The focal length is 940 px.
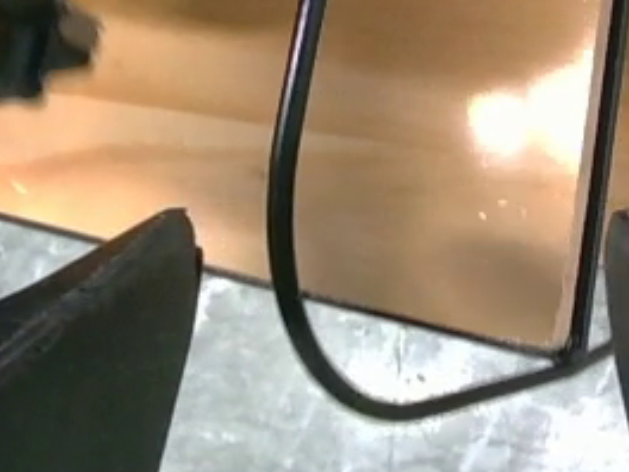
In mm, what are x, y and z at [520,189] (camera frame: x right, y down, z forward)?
(41, -9, 184)

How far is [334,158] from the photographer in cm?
20.9

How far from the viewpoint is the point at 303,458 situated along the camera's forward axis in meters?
0.430

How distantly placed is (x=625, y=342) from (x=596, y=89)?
60mm

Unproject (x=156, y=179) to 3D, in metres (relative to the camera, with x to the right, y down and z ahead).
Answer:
(-0.039, -0.015, 0.241)

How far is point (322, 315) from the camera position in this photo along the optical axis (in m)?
0.420

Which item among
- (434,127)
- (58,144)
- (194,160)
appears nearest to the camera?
(434,127)

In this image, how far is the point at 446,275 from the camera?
0.195m

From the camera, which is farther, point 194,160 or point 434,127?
point 194,160

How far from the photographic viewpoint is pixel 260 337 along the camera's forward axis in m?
0.440

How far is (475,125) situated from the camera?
189mm

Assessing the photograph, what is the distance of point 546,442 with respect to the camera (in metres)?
0.362

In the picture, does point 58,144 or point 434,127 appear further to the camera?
point 58,144

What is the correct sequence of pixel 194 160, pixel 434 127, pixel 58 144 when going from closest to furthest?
pixel 434 127 → pixel 194 160 → pixel 58 144

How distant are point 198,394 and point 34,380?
37.1 centimetres

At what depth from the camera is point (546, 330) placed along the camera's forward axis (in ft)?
0.603

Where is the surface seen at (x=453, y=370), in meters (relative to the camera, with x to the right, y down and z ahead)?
(0.057, 0.054, 0.383)

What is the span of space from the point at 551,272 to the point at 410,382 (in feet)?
0.721

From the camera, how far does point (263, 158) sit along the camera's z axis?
0.221 metres

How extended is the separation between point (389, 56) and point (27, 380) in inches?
4.88
